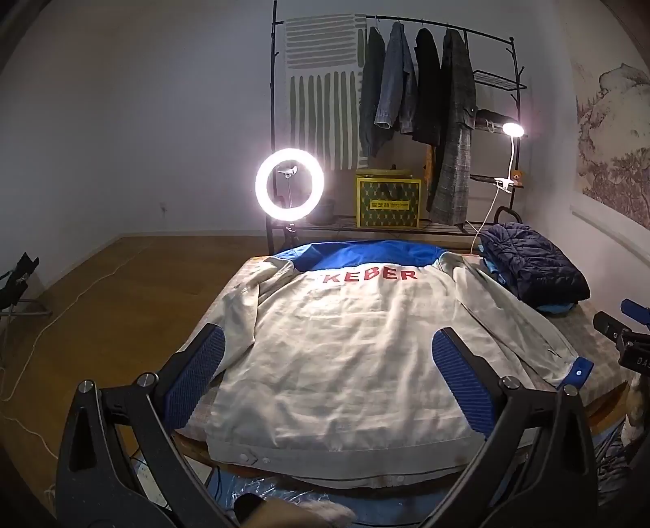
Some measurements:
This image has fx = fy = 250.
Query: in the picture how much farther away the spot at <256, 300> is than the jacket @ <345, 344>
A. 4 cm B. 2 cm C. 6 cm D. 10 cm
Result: D
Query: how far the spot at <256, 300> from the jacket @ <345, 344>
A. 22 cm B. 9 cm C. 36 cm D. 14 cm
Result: A
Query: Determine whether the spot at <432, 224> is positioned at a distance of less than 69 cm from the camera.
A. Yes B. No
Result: B
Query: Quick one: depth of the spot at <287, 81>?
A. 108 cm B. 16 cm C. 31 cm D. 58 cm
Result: A
